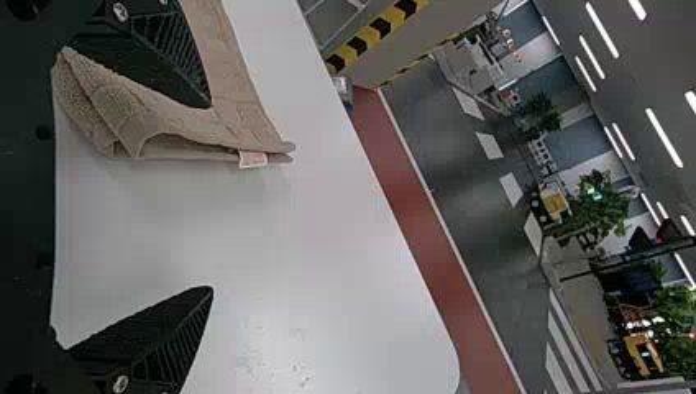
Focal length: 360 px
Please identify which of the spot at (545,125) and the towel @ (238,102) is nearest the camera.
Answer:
the towel @ (238,102)
